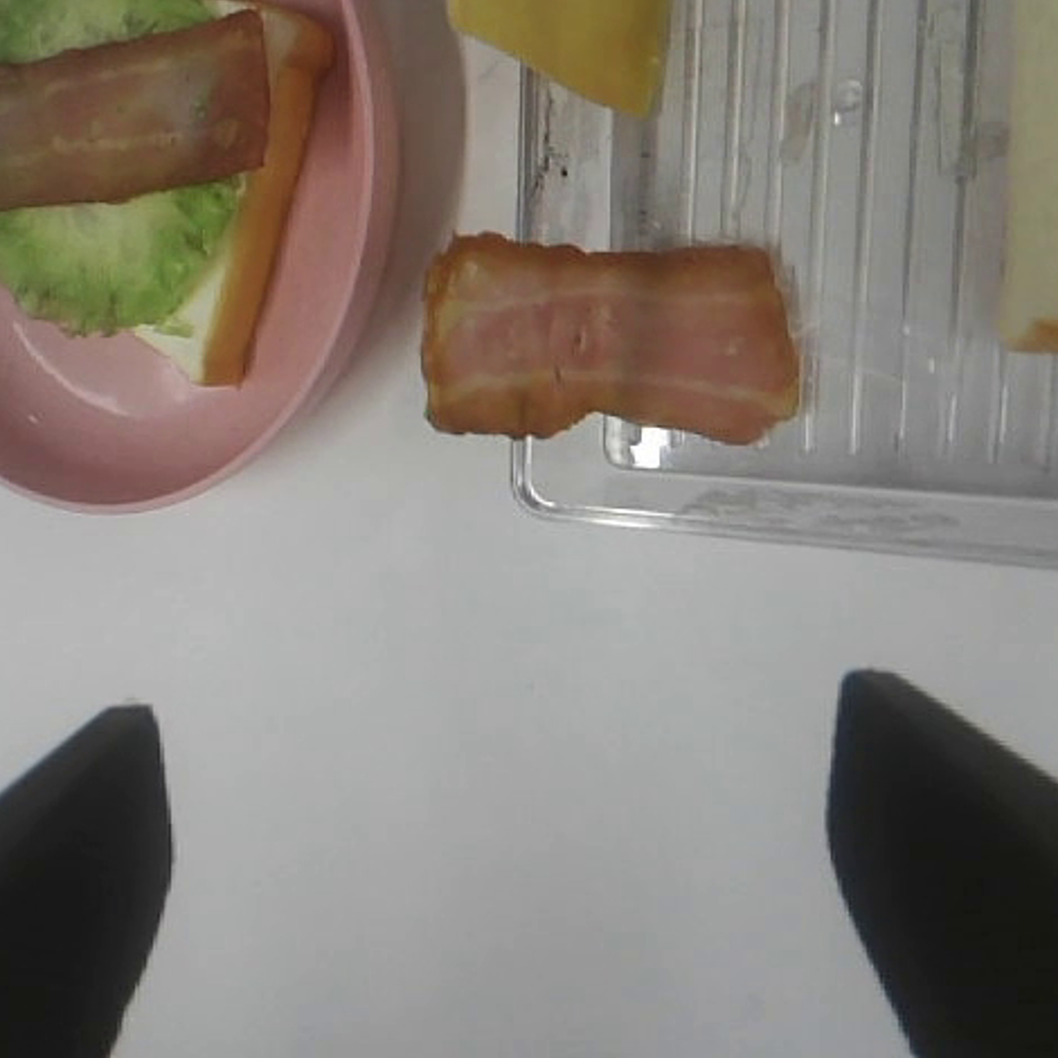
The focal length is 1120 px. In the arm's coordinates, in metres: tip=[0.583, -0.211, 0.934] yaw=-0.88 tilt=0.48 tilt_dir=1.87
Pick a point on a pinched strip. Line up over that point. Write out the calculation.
Pinched strip: pixel (113, 122)
Going straight down, the gripper lands at: (781, 472)
Offset right in the picture ≈ -0.192 m
Offset up in the picture ≈ 0.091 m
Picture right, in the arm's axes = (cos(yaw), sin(yaw)) = (cos(-0.88), sin(-0.88)) = (0.637, -0.771)
Picture up, in the arm's axes = (-sin(yaw), cos(yaw)) = (0.771, 0.637)
Move = offset right * picture right + offset up * picture up = -0.192 * (0.637, -0.771) + 0.091 * (0.771, 0.637) = (-0.052, 0.206) m
New position = tip + move = (0.583, -0.211) + (-0.052, 0.206) = (0.531, -0.005) m
Distance to move = sqrt((-0.052)^2 + 0.206^2) = 0.212 m
Lined up before moving (within 0.02 m)? 0.212 >= 0.02, so no
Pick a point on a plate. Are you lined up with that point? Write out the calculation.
Plate: pixel (84, 422)
Going straight down, the gripper lands at: (781, 472)
Offset right in the picture ≈ -0.226 m
Offset up in the picture ≈ 0.000 m
Picture right, in the arm's axes = (cos(yaw), sin(yaw)) = (cos(-0.88), sin(-0.88)) = (0.637, -0.771)
Picture up, in the arm's axes = (-sin(yaw), cos(yaw)) = (0.771, 0.637)
Move = offset right * picture right + offset up * picture up = -0.226 * (0.637, -0.771) + 0.000 * (0.771, 0.637) = (-0.144, 0.174) m
New position = tip + move = (0.583, -0.211) + (-0.144, 0.174) = (0.439, -0.037) m
Distance to move = sqrt((-0.144)^2 + 0.174^2) = 0.226 m
Lined up (within 0.02 m)? 0.226 >= 0.02, so no
